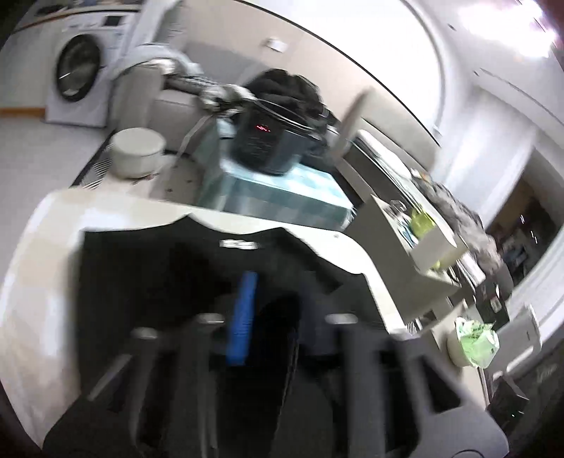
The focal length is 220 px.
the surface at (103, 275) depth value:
20.0 cm.
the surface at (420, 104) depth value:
250.4 cm.
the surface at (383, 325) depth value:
33.0 cm.
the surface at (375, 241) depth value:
73.3 cm.
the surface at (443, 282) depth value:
59.1 cm.
